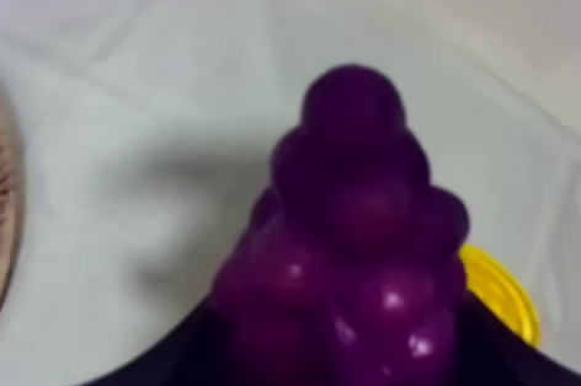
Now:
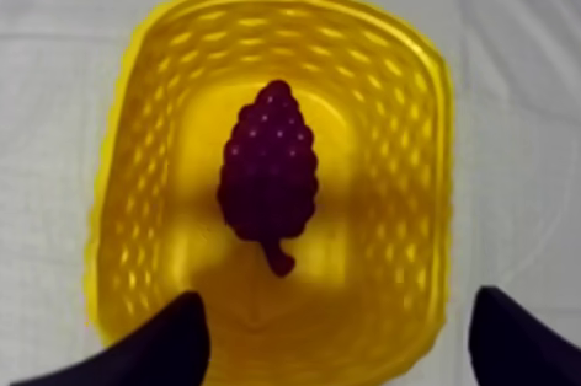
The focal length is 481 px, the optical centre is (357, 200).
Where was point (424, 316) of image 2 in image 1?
out of view
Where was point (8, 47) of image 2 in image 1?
[168, 112]
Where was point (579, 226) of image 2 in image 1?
out of view
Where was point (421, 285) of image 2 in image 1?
out of view
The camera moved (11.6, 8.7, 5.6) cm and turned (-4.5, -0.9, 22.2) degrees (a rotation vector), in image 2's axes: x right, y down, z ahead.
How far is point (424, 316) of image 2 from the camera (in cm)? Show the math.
Same point in image 1: out of view, so can't triangulate
Depth ≈ 24.3 cm
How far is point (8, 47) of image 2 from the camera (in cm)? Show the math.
Same point in image 1: (168, 112)
Lens distortion: too large to triangulate
Depth ≈ 29.3 cm
